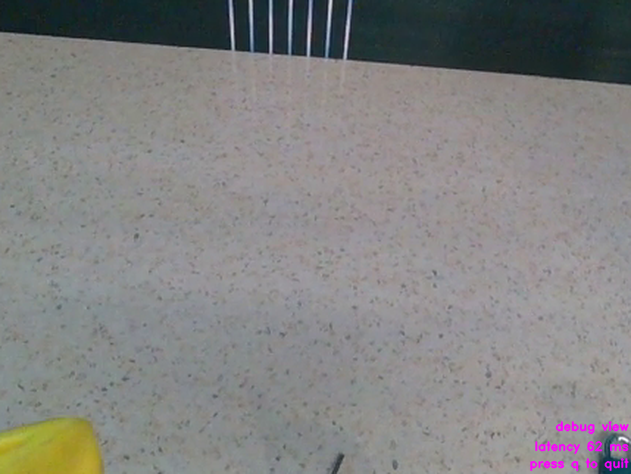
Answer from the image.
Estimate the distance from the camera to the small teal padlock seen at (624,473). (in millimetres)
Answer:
301
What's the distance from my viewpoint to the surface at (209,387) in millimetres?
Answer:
341
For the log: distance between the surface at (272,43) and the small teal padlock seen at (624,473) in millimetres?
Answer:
474
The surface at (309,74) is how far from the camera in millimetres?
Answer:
560
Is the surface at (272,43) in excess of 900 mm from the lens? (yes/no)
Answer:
no
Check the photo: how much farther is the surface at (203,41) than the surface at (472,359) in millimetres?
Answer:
216
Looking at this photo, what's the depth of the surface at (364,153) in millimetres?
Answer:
486
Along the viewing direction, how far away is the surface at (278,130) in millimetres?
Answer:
501
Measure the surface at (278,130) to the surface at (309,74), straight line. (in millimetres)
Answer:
92
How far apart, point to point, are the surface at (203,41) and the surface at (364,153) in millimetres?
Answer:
212
